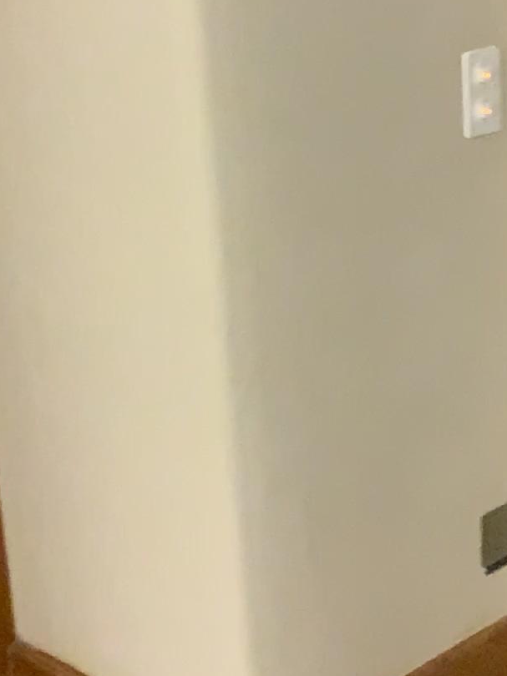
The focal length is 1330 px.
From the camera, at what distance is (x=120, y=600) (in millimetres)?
2296

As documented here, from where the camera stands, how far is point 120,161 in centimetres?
194

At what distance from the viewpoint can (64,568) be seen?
2.39 metres

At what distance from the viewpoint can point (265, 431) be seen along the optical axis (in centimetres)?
205

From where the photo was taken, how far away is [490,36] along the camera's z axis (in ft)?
7.01

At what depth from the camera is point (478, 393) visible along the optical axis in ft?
7.68

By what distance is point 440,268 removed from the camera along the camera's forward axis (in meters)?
2.20

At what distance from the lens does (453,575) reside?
94.8 inches

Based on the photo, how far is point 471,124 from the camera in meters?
2.17
